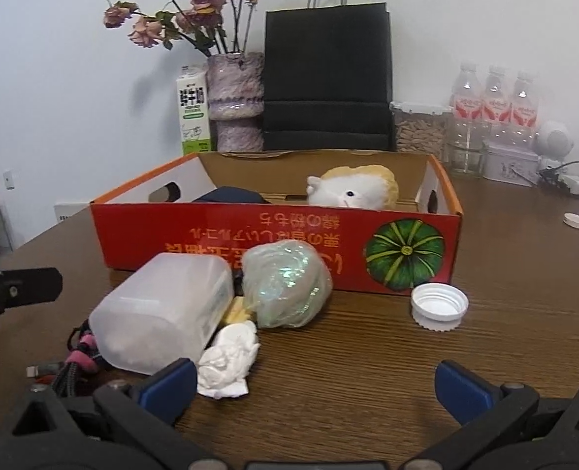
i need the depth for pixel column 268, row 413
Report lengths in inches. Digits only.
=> 7.3
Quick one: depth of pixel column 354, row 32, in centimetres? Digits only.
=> 62.3
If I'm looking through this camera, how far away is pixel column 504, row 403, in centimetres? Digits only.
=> 7.0
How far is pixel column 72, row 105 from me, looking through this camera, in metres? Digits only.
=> 1.067
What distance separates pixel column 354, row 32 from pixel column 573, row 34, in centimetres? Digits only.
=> 49.8
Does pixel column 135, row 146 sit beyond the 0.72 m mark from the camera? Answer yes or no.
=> yes
